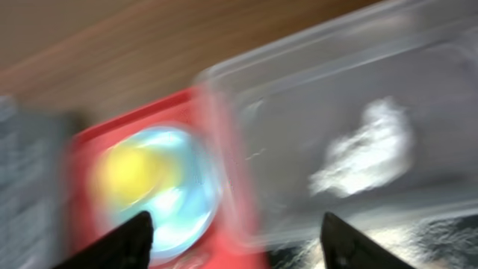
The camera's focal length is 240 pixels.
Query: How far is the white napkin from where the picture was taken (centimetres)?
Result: around 28.6 cm
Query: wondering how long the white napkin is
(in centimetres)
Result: around 12.5 cm
